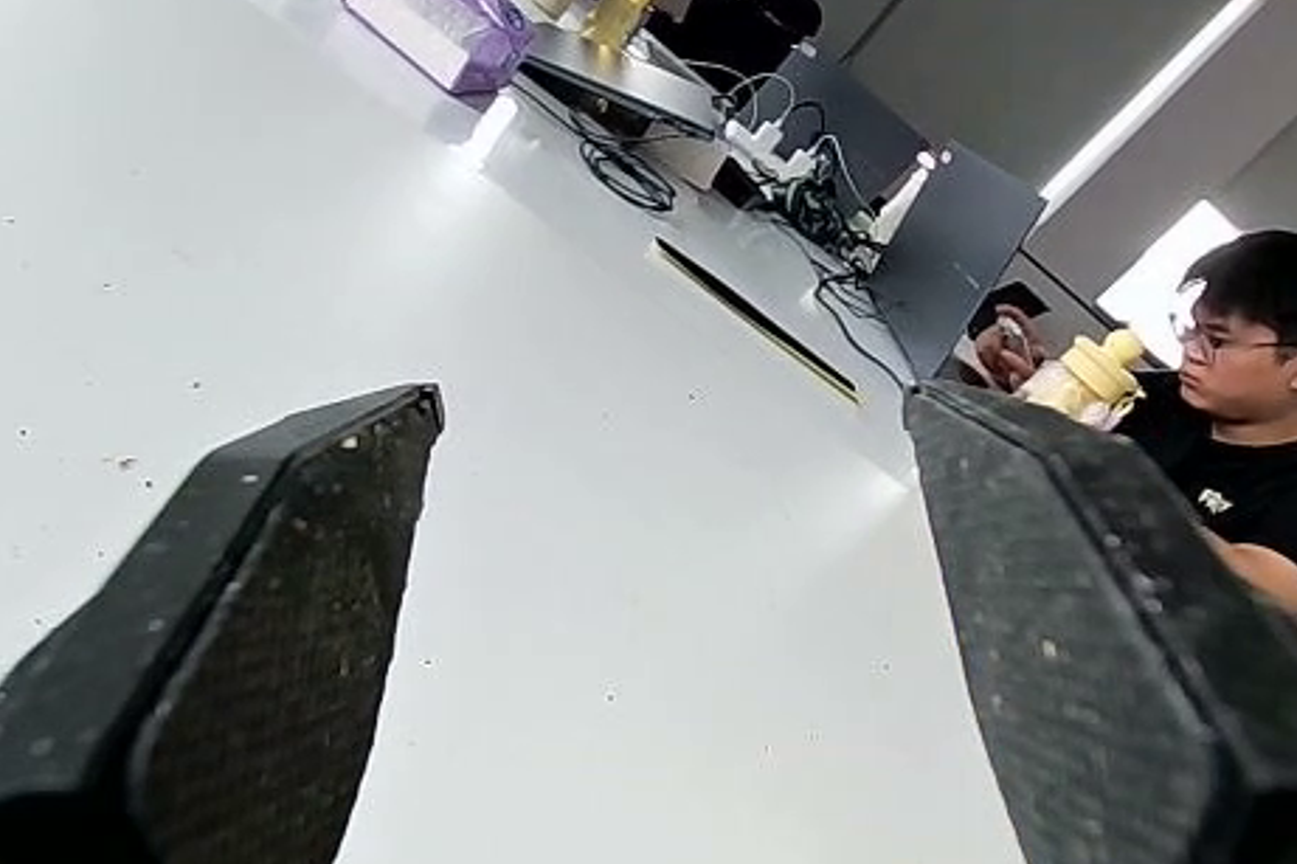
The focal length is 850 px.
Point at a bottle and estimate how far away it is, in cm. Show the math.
Pixel: (1093, 386)
Endpoints: (1067, 354), (1125, 411)
Apparent span = sqrt((1125 - 1067)**2 + (411 - 354)**2) = 81 px
True span ~ 7.7 cm
Distance = focal length * true span / apparent span = 850 * 7.7 / 81 = 80.8 cm
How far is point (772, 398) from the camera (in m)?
0.568
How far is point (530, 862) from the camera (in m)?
0.190
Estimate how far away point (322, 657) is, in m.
0.070
